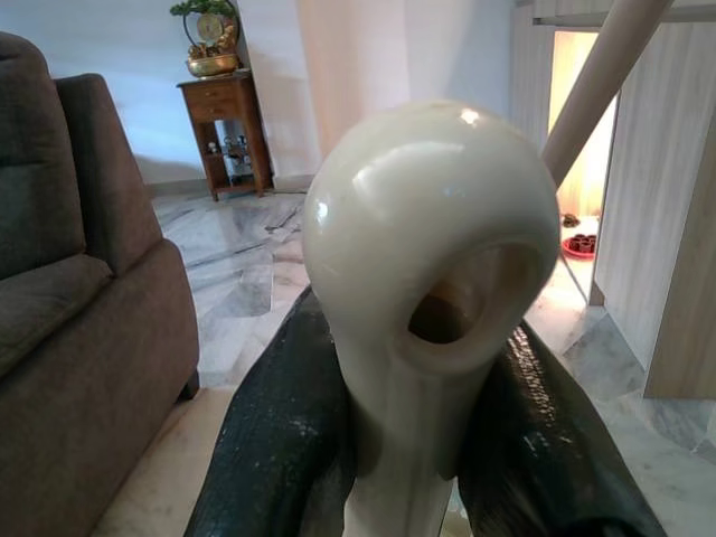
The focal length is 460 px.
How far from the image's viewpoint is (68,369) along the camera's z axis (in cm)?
78.1

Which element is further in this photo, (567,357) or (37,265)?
(567,357)

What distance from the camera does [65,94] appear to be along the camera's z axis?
0.852 metres

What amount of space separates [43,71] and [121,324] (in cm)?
47.7

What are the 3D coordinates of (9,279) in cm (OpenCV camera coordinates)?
(-61.7, 2.1, 78.8)

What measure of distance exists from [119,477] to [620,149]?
4.336 ft

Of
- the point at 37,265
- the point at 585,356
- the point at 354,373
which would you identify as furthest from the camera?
the point at 585,356

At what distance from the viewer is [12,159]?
77.9 centimetres

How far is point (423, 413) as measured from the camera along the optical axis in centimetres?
6.2

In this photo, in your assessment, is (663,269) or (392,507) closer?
(392,507)

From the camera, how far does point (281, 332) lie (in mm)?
76

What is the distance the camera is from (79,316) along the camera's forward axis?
2.646 feet

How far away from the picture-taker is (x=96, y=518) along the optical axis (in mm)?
837

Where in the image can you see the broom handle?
(431, 269)

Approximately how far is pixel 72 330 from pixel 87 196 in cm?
25.7

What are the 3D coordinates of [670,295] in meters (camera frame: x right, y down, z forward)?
(0.609, 0.057, 0.902)

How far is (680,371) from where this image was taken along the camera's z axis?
968 mm

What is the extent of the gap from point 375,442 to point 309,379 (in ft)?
0.049
